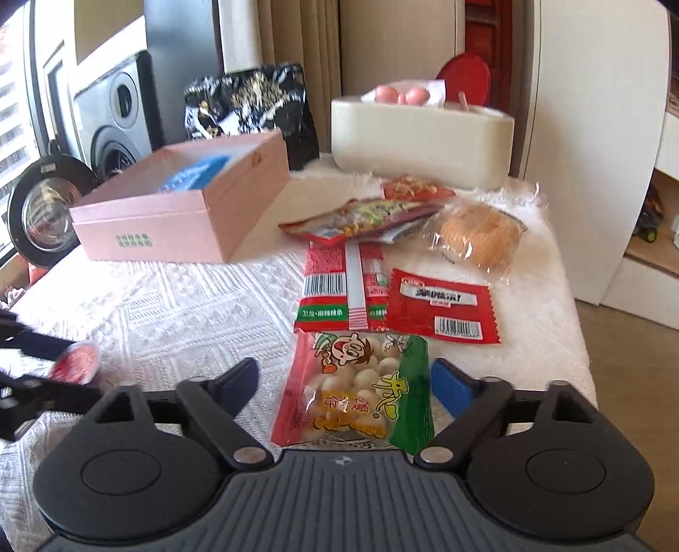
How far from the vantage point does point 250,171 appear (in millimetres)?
281

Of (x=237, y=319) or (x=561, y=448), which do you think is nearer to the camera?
(x=561, y=448)

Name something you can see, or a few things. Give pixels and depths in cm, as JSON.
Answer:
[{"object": "ball-snack bag", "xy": [361, 391], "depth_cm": 14.1}]

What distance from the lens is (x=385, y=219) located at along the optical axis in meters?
0.245

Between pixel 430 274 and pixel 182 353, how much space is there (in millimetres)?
182

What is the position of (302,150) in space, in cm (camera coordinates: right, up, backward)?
(-6.0, 19.8, -42.5)

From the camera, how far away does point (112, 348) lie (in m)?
0.181

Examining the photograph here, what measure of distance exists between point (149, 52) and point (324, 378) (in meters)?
0.932

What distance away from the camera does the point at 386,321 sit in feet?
0.606

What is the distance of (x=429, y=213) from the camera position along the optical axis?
0.255 metres

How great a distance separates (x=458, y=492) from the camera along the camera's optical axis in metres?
0.044

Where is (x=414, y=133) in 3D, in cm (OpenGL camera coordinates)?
(8.3, 18.2, -33.4)

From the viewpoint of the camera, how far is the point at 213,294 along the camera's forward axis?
0.223 meters

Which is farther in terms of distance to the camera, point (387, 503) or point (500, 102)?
point (500, 102)

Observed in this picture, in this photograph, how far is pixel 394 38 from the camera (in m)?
0.595

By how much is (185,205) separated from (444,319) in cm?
20.5

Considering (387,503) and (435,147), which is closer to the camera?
(387,503)

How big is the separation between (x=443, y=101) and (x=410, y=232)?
240 millimetres
